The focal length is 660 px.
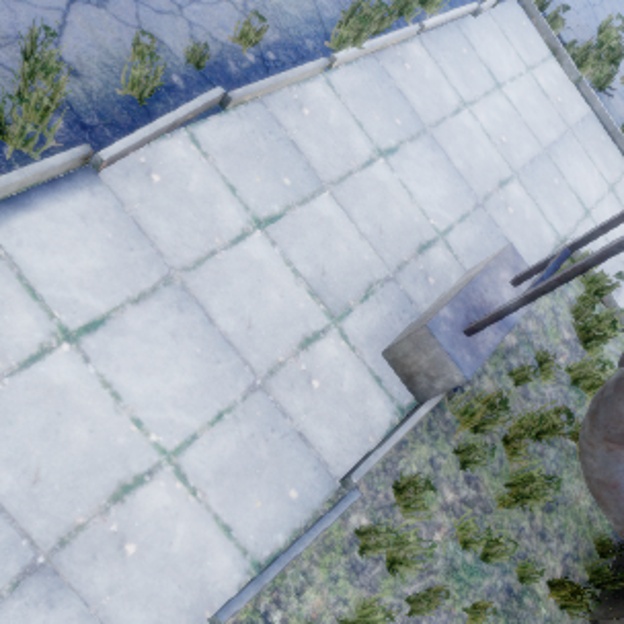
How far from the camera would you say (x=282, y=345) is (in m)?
5.19

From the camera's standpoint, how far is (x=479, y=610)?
4.80 m

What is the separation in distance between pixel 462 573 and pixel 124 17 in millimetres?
5352

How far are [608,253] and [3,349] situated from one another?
3.98 metres

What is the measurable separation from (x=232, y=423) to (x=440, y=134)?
4674 mm

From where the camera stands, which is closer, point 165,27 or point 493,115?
point 165,27

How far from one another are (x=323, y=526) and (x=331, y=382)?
4.12 ft

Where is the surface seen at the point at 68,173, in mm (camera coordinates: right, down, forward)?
(-1702, -912, 4741)

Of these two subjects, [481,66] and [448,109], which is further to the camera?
[481,66]

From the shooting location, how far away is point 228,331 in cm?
497

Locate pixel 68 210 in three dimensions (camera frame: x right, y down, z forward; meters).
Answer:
(-1.67, -0.65, 4.61)

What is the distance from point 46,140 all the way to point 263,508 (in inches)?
118

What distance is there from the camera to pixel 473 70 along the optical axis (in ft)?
29.3

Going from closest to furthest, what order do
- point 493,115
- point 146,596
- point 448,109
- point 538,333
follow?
1. point 146,596
2. point 538,333
3. point 448,109
4. point 493,115

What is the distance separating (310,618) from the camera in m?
4.23

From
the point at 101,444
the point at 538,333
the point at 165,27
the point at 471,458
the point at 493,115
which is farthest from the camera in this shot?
the point at 493,115

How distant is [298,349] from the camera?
527 centimetres

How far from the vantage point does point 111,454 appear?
4014mm

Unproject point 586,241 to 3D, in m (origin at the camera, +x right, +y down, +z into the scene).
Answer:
(2.26, -0.52, 5.71)

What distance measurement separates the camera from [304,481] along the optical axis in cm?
473

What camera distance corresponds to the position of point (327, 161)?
6.51 metres

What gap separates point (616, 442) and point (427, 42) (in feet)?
18.4

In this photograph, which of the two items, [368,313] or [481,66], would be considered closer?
[368,313]
